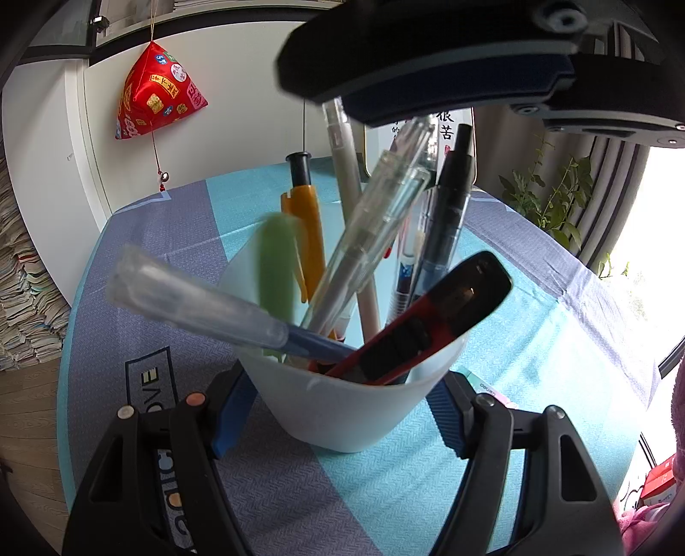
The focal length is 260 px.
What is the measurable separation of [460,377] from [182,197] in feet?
1.239

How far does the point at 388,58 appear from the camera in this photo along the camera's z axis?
0.097 ft

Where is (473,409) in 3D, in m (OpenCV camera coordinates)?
(0.041, 0.042, 0.069)

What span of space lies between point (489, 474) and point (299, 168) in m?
0.107

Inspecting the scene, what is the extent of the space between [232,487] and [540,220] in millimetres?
697

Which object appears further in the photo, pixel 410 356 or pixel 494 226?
pixel 494 226

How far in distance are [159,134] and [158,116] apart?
11.1 centimetres

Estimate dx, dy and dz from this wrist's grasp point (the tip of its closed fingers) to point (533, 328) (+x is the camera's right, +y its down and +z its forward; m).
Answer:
(0.156, 0.006, 0.043)

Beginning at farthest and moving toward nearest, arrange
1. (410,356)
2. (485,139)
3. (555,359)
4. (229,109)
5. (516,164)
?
(485,139) → (516,164) → (229,109) → (555,359) → (410,356)

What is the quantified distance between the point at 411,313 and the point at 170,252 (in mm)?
243

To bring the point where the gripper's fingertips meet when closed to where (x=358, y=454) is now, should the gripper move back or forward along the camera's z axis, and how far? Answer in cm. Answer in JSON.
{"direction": "back", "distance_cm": 2.1}

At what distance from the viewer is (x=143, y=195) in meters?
0.454

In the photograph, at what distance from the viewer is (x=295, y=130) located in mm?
549

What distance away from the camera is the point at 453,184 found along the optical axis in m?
0.067

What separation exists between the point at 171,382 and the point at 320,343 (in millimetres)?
123

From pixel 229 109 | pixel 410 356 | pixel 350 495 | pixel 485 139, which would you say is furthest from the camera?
pixel 485 139

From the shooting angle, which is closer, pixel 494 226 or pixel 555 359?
pixel 555 359

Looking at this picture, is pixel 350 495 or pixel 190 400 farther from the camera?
pixel 350 495

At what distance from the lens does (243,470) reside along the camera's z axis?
9.7 centimetres

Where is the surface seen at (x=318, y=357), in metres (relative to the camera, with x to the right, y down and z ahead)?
(-0.007, 0.021, 0.070)

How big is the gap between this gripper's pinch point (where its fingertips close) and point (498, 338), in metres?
0.121

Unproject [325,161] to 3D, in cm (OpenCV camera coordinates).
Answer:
(-3.2, -20.1, 41.3)

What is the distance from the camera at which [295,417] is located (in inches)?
3.14

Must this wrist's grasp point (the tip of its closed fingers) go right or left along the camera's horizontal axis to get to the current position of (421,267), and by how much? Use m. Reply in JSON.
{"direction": "right", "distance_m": 0.024}

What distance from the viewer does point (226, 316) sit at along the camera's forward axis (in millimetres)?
41

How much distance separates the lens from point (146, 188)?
0.448 meters

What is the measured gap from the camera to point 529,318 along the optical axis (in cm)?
18.1
